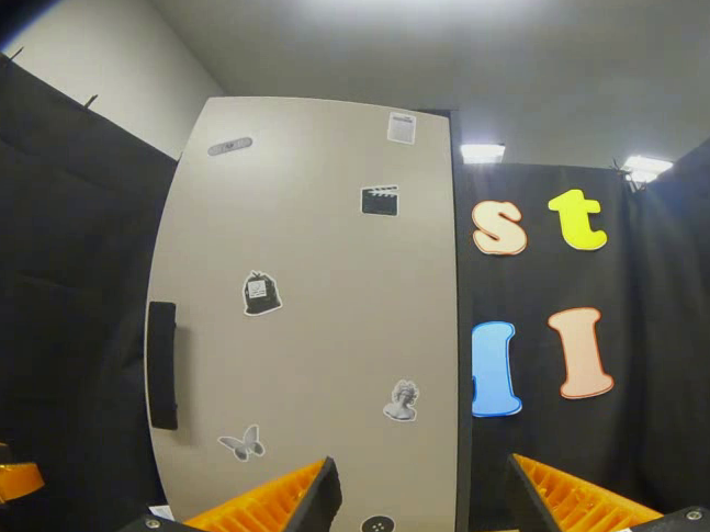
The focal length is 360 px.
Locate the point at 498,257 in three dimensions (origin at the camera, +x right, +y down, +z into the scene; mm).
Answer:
(409, -35, 949)

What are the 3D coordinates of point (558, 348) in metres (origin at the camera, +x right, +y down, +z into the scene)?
(0.534, 0.242, 0.794)

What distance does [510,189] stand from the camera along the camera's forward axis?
3.442ft

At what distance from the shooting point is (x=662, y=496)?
447 millimetres

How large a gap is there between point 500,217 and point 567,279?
296 millimetres

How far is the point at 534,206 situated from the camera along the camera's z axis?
1.00 metres

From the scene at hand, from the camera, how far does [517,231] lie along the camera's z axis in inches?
38.33

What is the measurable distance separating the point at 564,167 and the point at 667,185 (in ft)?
1.27

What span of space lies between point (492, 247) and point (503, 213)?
14.6 cm

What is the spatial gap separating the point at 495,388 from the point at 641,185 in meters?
0.95

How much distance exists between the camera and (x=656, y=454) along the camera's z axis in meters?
0.53

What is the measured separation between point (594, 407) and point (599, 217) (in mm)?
687

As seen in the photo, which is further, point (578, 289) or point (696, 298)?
point (578, 289)

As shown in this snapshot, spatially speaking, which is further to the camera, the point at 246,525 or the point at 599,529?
the point at 246,525

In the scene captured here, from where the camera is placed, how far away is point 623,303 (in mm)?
795

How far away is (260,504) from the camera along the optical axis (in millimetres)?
94

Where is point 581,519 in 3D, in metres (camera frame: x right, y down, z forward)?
(0.067, 0.090, 0.065)

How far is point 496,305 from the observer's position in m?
0.89

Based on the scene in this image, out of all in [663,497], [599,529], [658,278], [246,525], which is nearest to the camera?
[599,529]

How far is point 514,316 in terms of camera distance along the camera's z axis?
0.86 m

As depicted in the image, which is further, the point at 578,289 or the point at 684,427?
the point at 578,289

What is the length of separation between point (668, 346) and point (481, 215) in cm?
71.9

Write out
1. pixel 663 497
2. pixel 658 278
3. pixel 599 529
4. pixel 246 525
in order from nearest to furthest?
pixel 599 529, pixel 246 525, pixel 663 497, pixel 658 278
